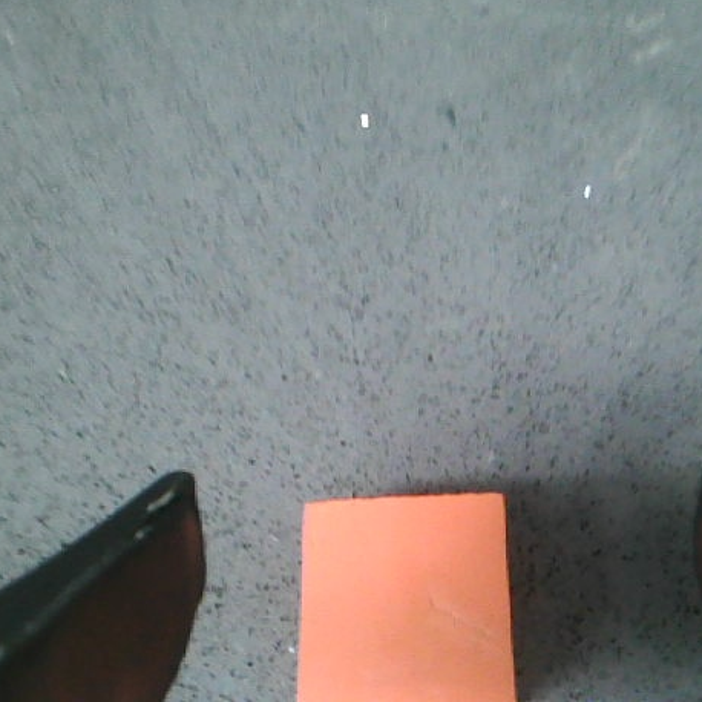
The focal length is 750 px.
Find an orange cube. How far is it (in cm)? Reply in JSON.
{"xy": [406, 580], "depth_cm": 21.5}
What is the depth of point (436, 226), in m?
0.34
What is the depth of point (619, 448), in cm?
29.5
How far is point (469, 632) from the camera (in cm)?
20.8
